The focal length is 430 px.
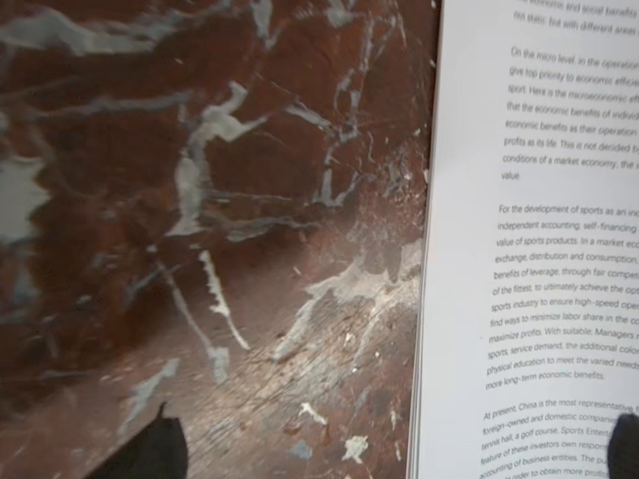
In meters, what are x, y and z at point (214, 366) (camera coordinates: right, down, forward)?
(-0.029, 0.034, 0.139)

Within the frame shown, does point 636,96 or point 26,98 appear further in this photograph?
point 636,96

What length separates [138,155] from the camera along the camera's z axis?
0.397 ft

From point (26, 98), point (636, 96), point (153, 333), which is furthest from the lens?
point (636, 96)

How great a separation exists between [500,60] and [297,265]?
10.3 cm

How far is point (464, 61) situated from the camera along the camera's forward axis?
14.6cm

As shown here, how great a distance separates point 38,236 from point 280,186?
59 mm

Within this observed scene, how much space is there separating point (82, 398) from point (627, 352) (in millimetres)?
203

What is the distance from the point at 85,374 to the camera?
0.128 m

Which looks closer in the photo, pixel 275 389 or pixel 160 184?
pixel 160 184

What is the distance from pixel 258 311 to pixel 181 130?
0.178 ft

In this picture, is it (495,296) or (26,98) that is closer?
(26,98)

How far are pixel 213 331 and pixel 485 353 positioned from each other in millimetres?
107

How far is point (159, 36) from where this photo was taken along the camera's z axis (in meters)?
0.116

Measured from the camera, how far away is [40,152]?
114mm

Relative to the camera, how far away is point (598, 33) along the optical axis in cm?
15.6

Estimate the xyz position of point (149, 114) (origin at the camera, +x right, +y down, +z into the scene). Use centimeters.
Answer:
(-4.3, -3.1, 12.0)

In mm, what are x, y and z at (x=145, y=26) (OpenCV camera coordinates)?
(-43, -51, 115)

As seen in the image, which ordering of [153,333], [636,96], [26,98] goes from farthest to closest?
[636,96]
[153,333]
[26,98]

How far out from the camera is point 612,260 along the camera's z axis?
17.3 centimetres

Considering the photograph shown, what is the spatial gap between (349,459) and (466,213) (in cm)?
9.3

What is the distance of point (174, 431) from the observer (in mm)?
106

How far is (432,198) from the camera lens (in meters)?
0.153
